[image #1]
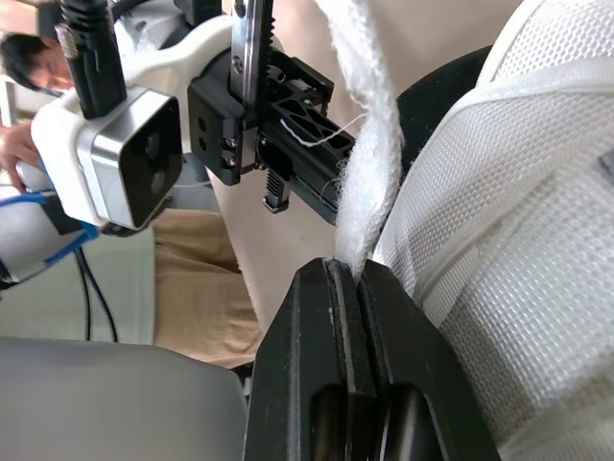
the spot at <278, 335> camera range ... 0.064 m
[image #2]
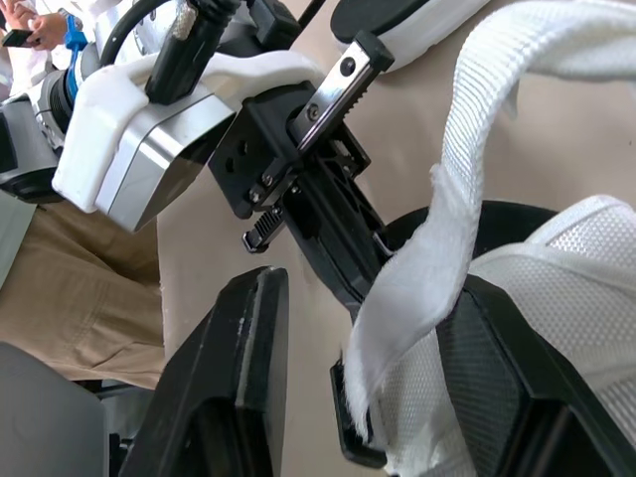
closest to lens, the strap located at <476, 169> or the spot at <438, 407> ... the strap located at <476, 169>
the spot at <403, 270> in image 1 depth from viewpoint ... 0.091 m
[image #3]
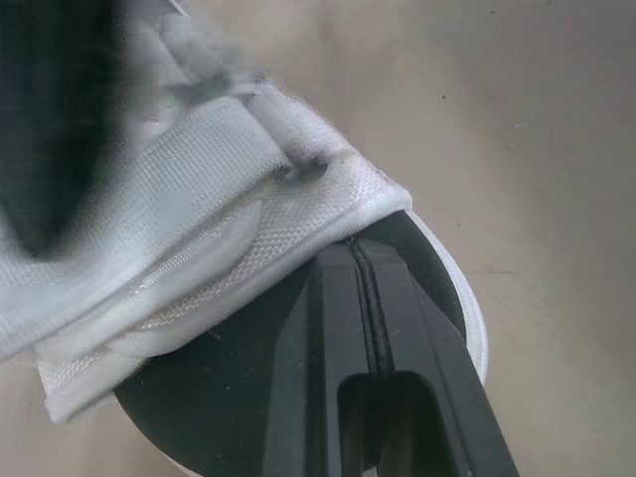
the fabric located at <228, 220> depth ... 0.092 m
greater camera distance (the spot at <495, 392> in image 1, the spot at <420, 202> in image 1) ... the spot at <420, 202> in image 1
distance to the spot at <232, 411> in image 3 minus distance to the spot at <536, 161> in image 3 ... -0.024 m
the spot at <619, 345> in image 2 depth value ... 0.082 m
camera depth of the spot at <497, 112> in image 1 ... 0.083 m
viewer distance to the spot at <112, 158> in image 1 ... 0.113 m
